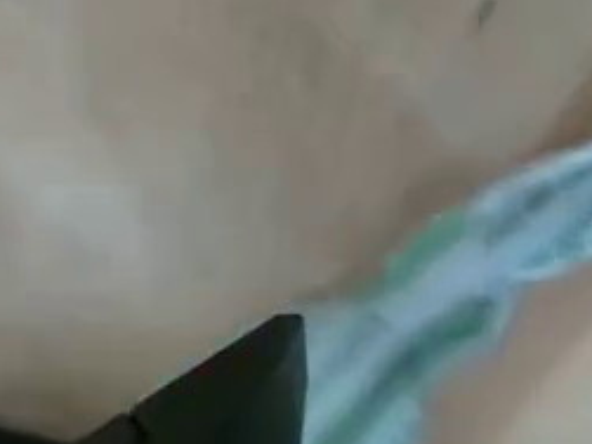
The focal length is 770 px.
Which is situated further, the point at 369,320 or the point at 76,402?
the point at 76,402

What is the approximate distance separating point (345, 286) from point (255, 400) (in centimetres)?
4.2

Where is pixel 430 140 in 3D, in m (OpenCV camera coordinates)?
(0.019, -0.011, 0.106)

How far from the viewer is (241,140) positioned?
10.9 cm

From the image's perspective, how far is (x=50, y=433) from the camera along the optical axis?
0.151 meters

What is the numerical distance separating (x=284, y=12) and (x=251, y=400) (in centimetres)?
4.8

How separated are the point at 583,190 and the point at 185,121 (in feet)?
0.187

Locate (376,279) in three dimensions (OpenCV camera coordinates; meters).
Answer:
(0.013, 0.009, 0.121)

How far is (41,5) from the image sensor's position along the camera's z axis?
3.98 inches

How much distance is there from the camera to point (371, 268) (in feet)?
0.394

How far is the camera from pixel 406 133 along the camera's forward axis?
0.346ft

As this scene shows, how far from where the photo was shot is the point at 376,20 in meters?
0.097

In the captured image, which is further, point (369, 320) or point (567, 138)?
point (369, 320)

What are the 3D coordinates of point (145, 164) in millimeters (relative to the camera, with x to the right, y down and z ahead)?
(-21, -8, 113)

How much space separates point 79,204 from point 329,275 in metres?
0.039

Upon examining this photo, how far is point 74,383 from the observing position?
14.2 centimetres

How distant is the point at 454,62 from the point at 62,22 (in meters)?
0.051

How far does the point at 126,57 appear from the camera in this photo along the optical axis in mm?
104

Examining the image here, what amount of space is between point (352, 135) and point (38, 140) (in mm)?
44

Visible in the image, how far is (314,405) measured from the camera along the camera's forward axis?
132 millimetres

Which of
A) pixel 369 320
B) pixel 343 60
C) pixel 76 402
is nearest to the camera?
pixel 343 60

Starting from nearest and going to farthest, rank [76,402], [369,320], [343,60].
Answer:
[343,60] < [369,320] < [76,402]

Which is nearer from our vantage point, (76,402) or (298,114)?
(298,114)
